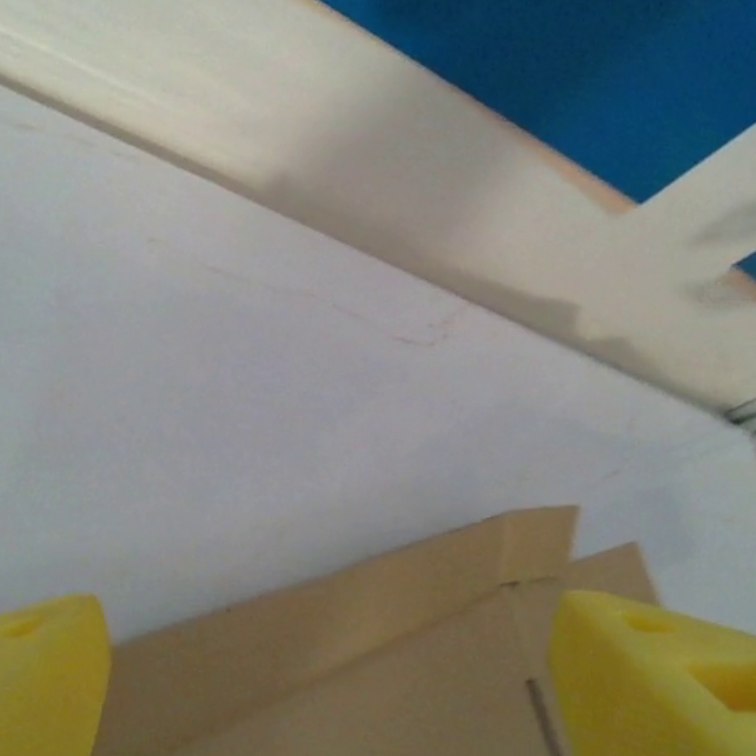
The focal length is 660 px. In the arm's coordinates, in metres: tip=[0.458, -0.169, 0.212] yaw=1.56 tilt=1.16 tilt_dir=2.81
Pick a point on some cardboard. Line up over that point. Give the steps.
Cardboard: pixel (396, 666)
Spot straight below the gripper: (12, 748)
Gap right in the image: about 0.168 m
Gap up in the image: about 0.044 m
Image right, in the arm's axes = (cos(yaw), sin(yaw)) = (cos(1.56), sin(1.56)) = (0.011, 1.000)
Image up, in the arm's axes = (-sin(yaw), cos(yaw)) = (-1.000, 0.011)
Move = gap right * image right + gap up * image up = 0.168 * (0.011, 1.000) + 0.044 * (-1.000, 0.011) = (-0.042, 0.168) m
Target = tip + move = (0.458, -0.169) + (-0.042, 0.168) = (0.416, -0.001) m
Distance to move = sqrt((-0.042)^2 + 0.168^2) = 0.173 m
Lined up to begin with (within 0.02 m)? 0.173 >= 0.02, so no
